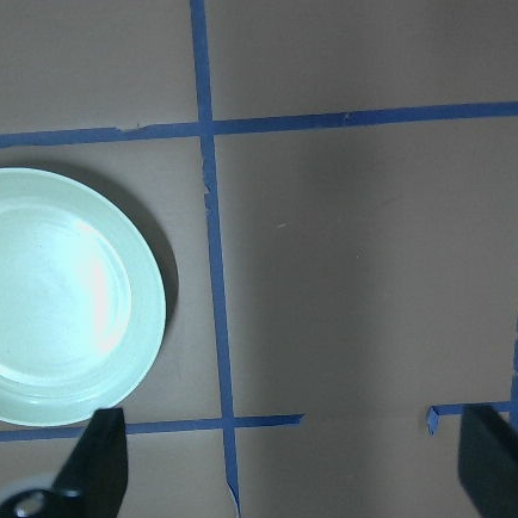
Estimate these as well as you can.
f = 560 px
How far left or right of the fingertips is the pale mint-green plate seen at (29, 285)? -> Left by 18.6 cm.
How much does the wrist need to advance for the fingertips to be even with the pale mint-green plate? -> About 26.3 cm.
